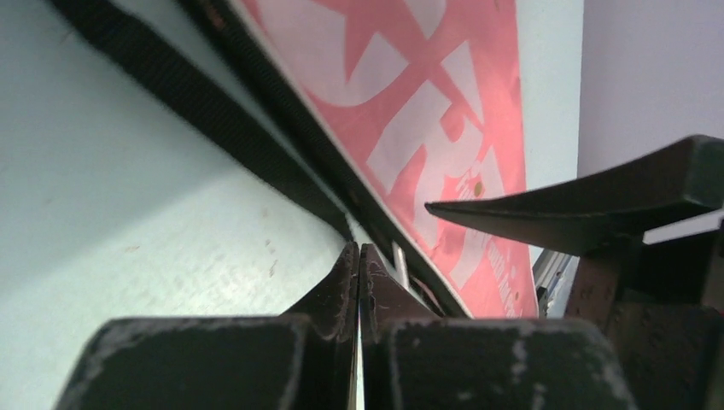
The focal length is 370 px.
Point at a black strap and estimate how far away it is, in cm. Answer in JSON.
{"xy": [116, 33], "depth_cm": 11.8}
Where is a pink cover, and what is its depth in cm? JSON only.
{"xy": [400, 66], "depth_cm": 19.8}
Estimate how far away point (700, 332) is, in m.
0.097
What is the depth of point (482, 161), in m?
0.272
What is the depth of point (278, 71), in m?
0.148
